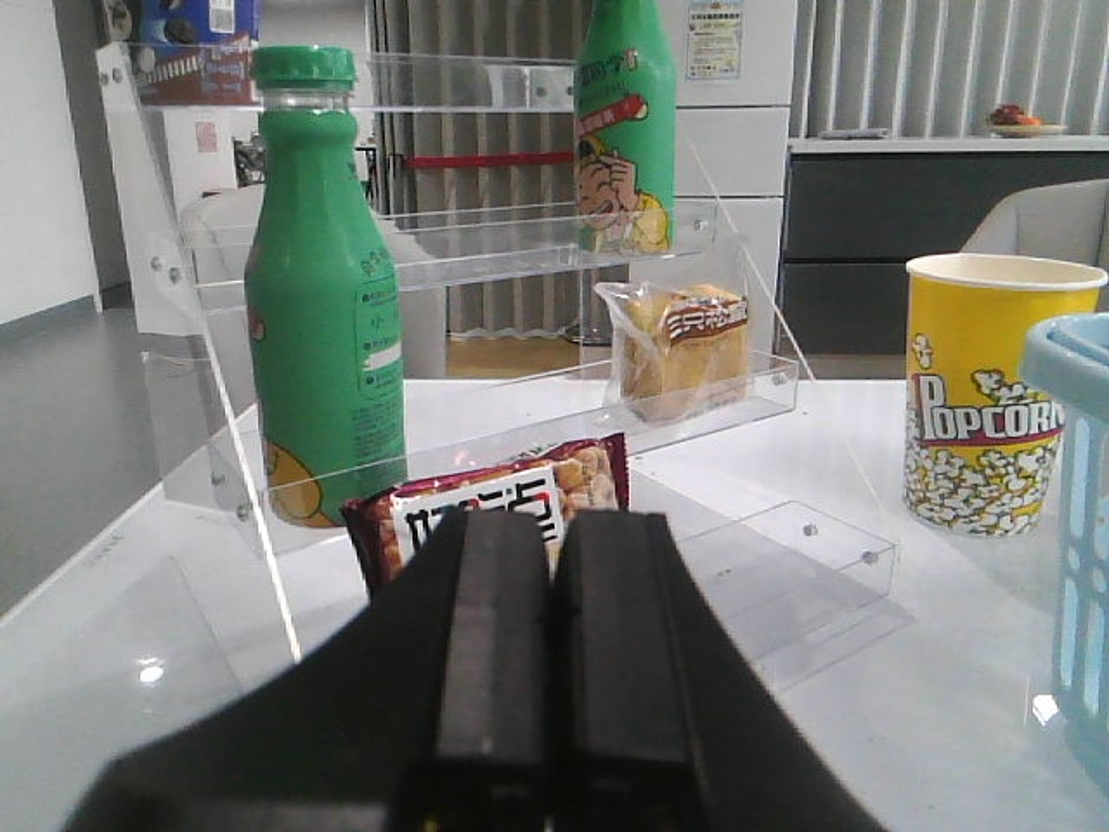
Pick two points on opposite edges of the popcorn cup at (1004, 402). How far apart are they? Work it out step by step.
Actual span ≈ 19.5 cm
Edges: (1004, 535), (1006, 257)
Span in pixels = √((1006 − 1004)² + (535 − 257)²) = 278 px
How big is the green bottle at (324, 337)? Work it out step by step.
Actual span ≈ 20.1 cm
Edges: (304, 48), (338, 523)
Span in pixels = √((338 − 304)² + (523 − 48)²) = 476 px
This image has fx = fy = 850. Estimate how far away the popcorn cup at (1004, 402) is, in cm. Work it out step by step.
Depth = focal length × actual span / span in pixels = 850 × 19.5 / 278 = 59.6 cm
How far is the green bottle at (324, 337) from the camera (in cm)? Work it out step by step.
Depth = focal length × actual span / span in pixels = 850 × 20.1 / 476 = 35.9 cm
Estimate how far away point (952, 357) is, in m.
0.555
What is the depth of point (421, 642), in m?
0.083
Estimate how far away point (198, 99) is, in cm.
45.4
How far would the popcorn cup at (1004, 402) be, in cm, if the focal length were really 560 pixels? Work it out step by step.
Depth = focal length × actual span / span in pixels = 560 × 19.5 / 278 = 39.3 cm
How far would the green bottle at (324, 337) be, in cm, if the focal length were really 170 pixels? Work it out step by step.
Depth = focal length × actual span / span in pixels = 170 × 20.1 / 476 = 7.2 cm
